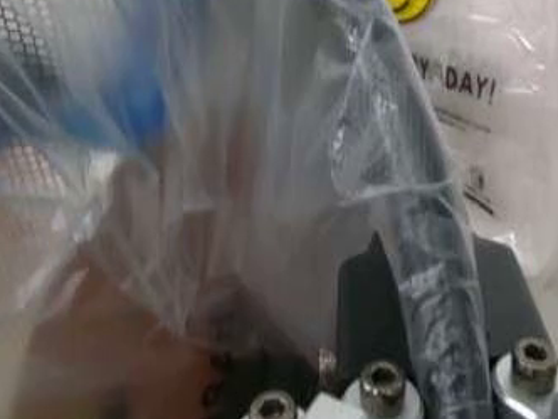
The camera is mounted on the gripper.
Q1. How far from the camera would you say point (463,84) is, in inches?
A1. 15.7 in

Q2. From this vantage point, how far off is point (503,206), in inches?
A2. 15.4 in

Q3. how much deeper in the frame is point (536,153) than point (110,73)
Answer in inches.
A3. 6.7 in

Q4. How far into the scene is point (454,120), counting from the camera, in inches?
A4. 16.4 in

